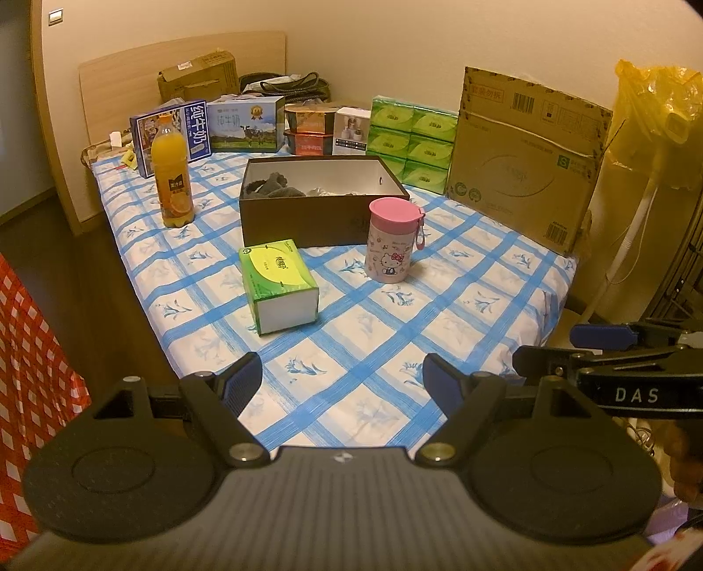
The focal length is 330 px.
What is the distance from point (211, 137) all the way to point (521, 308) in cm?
117.7

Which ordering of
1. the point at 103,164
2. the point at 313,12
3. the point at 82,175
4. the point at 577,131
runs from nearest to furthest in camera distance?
the point at 577,131 < the point at 103,164 < the point at 82,175 < the point at 313,12

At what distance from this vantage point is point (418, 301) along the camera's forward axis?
0.577 m

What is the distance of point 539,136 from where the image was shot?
62.9 centimetres

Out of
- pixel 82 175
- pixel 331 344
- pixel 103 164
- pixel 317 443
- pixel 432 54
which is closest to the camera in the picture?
pixel 317 443

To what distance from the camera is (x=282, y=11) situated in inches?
64.35

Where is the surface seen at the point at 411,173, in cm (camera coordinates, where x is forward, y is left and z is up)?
(94.8, -21.0, 31.7)

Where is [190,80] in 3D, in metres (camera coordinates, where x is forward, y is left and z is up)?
(1.352, 0.787, 1.034)

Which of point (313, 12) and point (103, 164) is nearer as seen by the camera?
point (103, 164)

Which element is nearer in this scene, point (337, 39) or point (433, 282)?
point (433, 282)

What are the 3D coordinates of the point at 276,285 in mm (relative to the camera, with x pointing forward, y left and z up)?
(467, 94, -11)

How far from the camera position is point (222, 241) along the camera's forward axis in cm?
68.6

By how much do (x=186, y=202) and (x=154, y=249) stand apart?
143 mm

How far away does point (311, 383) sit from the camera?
0.437 meters

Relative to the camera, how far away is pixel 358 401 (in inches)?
16.51

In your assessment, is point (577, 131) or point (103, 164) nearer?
point (577, 131)

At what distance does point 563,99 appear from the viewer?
0.536 metres

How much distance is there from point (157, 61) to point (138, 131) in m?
0.893

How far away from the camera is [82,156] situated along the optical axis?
1189 mm

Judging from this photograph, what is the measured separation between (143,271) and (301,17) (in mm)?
1924

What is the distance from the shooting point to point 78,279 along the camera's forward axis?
4.157 feet

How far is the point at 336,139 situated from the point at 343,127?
52mm

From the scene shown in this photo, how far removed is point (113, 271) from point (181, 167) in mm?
1029
